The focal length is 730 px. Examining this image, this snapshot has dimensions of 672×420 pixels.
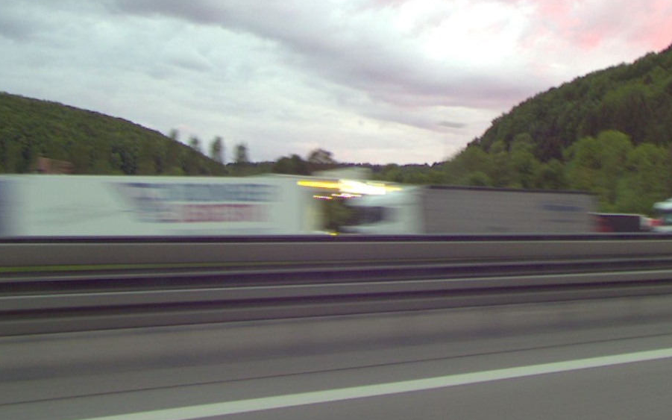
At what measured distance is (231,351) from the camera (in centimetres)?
800

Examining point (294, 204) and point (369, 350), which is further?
point (294, 204)

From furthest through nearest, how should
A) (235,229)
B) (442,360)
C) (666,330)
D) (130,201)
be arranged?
(235,229) > (130,201) > (666,330) > (442,360)

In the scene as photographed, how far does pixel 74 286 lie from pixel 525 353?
5.21 metres

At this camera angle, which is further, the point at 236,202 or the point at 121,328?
the point at 236,202

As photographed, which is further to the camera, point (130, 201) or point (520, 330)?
point (130, 201)

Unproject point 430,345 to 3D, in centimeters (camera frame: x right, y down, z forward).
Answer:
(110, 150, 841)

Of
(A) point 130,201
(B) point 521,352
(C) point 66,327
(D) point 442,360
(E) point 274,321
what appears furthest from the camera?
(A) point 130,201

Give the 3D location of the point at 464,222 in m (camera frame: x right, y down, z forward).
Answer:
(7.22, 0.68, 40.87)

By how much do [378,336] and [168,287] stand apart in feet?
8.85

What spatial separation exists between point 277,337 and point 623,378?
396 cm

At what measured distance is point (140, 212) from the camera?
1284 inches

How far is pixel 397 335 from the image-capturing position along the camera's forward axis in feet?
30.1

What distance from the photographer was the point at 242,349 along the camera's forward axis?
8.02 meters

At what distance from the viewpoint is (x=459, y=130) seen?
38.2 metres

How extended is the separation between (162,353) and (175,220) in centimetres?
2596

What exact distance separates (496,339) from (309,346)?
2.42 meters

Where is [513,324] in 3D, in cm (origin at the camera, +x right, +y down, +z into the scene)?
(247, 152, 1015)

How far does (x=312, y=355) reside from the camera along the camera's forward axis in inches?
311

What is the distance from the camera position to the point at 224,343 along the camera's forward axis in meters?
8.47

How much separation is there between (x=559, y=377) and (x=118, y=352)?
453 centimetres

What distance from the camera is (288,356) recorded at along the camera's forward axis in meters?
7.79

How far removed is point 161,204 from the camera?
33.0 meters
